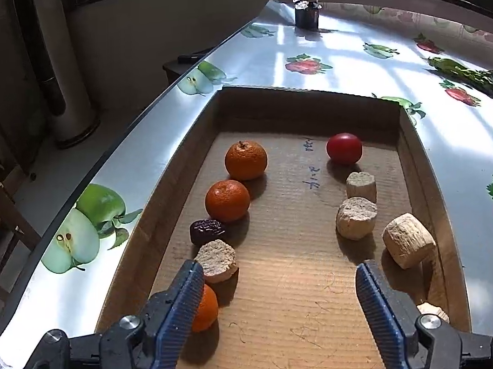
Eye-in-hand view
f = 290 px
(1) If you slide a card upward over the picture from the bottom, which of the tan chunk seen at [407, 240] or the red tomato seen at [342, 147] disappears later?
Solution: the red tomato
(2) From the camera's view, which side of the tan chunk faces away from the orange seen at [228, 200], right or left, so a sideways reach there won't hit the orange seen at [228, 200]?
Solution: right
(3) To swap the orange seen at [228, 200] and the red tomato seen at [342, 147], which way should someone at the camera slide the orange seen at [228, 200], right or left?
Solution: right
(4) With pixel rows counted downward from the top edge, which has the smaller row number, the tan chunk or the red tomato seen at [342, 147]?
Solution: the red tomato
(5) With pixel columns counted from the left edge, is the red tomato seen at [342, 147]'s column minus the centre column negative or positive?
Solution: positive
